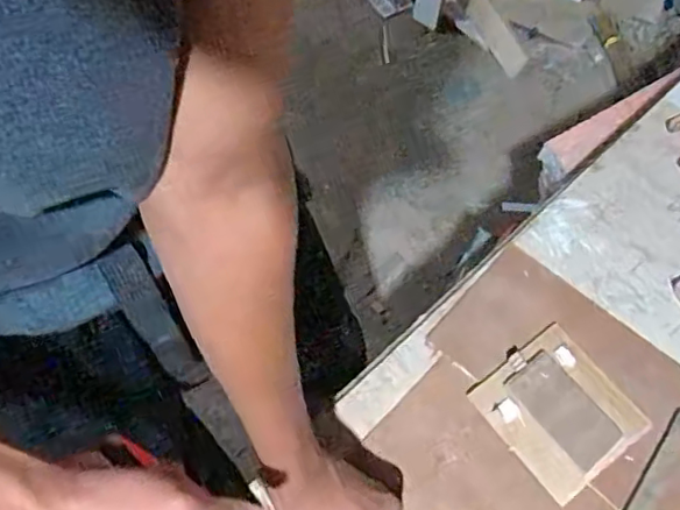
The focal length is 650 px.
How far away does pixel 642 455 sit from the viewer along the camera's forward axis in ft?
1.82

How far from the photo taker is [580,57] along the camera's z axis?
1.75 meters

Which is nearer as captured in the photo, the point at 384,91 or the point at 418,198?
the point at 418,198

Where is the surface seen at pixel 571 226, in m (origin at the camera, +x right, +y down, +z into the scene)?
(0.260, -0.032, 0.695)

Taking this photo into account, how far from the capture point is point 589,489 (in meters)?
0.56

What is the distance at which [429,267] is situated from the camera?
1565mm

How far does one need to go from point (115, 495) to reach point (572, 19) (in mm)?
1832

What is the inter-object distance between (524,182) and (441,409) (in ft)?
3.43

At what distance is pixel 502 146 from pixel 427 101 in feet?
0.93

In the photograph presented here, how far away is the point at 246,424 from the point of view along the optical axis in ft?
1.53

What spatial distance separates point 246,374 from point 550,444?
29.5 cm

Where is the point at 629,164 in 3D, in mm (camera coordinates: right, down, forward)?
(341, -106, 723)

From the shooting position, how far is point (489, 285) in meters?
0.69

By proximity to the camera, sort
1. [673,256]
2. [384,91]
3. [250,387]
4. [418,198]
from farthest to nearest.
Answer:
1. [384,91]
2. [418,198]
3. [673,256]
4. [250,387]

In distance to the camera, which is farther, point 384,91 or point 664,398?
point 384,91

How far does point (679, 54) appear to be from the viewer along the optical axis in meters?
1.73

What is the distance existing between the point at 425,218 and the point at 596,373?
3.440 feet

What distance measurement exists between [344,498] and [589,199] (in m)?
0.42

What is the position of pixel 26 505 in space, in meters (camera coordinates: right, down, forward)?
(-0.157, 0.129, 0.365)

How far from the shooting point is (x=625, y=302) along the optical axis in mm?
641

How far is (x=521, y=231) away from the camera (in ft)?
2.31

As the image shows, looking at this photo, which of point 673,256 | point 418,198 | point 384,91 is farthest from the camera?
point 384,91
